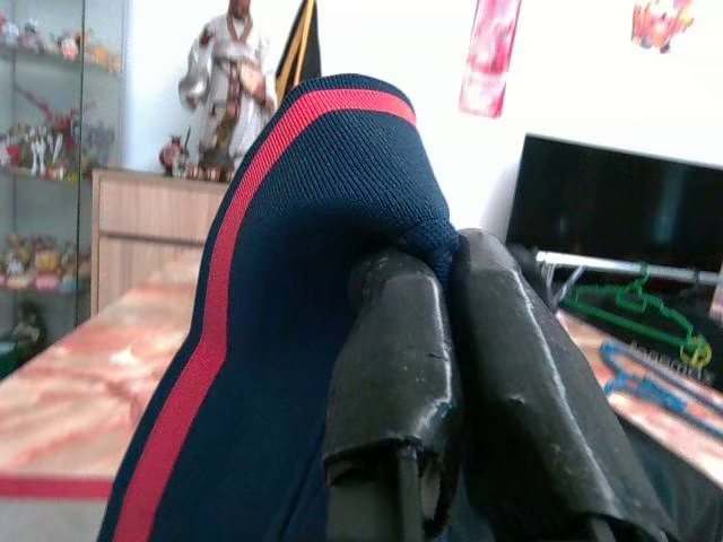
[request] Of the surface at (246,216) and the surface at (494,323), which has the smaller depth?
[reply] surface at (494,323)
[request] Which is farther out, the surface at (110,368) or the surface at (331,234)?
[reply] surface at (110,368)
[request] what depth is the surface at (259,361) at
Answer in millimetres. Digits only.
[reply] 115
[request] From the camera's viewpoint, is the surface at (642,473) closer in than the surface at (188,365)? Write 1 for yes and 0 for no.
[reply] 1
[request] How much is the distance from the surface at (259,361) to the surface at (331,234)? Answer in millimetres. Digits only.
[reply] 42
